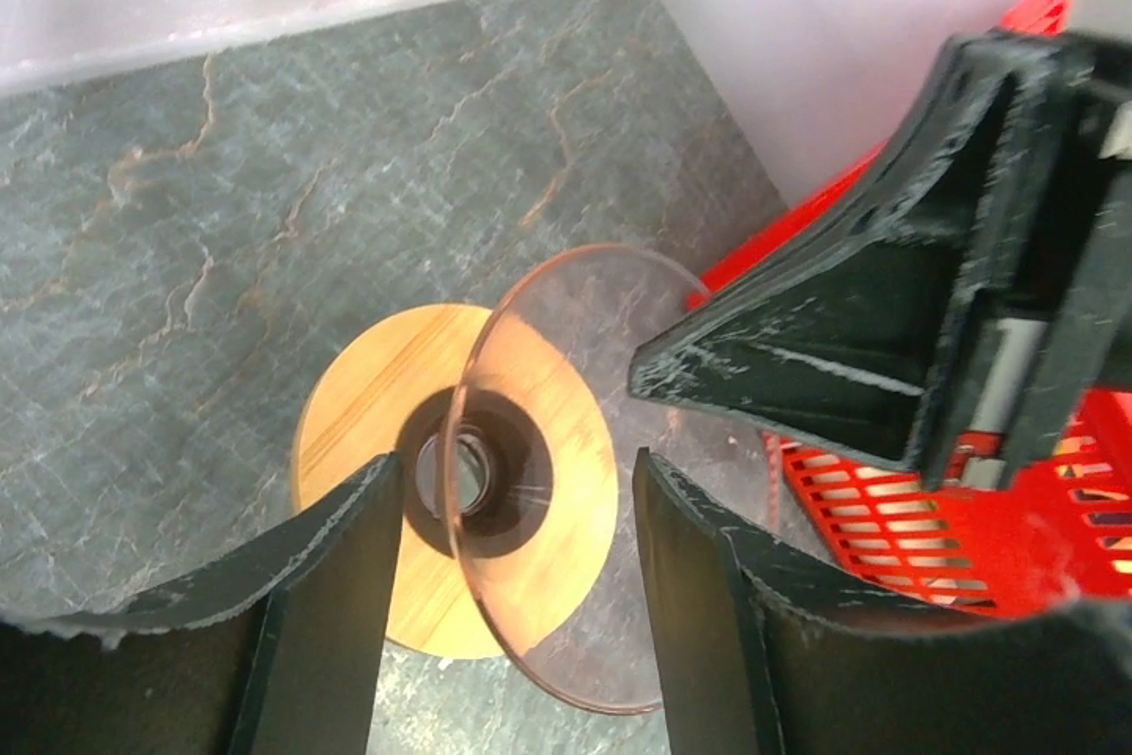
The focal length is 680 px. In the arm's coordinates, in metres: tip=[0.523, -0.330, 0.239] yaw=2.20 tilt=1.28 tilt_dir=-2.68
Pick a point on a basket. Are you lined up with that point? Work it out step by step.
Basket: pixel (999, 554)
Going straight down, the gripper lands at: (303, 557)
Gap right in the picture ≈ 0.392 m
Gap up in the picture ≈ 0.008 m
Picture right, in the arm's axes = (cos(yaw), sin(yaw)) = (cos(2.20), sin(2.20)) = (-0.589, 0.808)
Picture up, in the arm's axes = (-sin(yaw), cos(yaw)) = (-0.808, -0.589)
Move = gap right * picture right + gap up * picture up = 0.392 * (-0.589, 0.808) + 0.008 * (-0.808, -0.589) = (-0.237, 0.312) m
Goal = tip + move = (0.523, -0.330) + (-0.237, 0.312) = (0.286, -0.018) m
Length of the move = sqrt((-0.237)^2 + 0.312^2) = 0.392 m
Lined up (within 0.02 m)? 0.392 >= 0.02, so no
